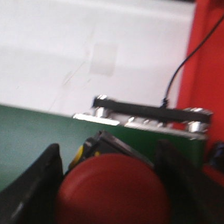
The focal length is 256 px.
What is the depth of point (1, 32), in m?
0.340
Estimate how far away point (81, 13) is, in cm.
33.9
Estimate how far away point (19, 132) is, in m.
0.243
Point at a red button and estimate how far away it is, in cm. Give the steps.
Pixel: (112, 195)
Edge pixels: (60, 188), (163, 188)
Apparent size = 163 − 60 = 103 px
Physical size ≈ 3.6 cm
Depth = focal length × physical size ÷ apparent size = 256 × 3.6 ÷ 103 = 8.9 cm
